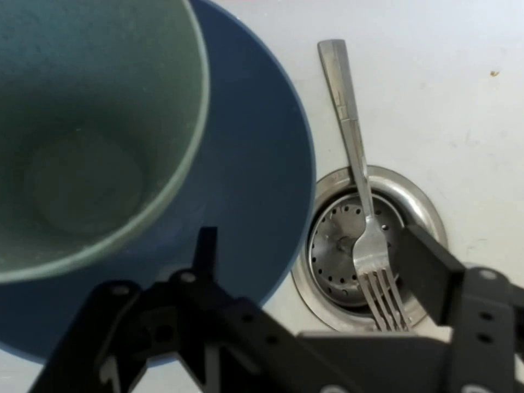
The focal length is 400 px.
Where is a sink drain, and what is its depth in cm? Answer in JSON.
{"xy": [324, 276], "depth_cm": 26.5}
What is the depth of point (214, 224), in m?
0.231
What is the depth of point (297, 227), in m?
0.185
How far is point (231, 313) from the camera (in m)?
0.094
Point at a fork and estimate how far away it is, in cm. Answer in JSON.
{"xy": [368, 251], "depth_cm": 27.1}
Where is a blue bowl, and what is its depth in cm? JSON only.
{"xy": [246, 192], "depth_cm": 22.1}
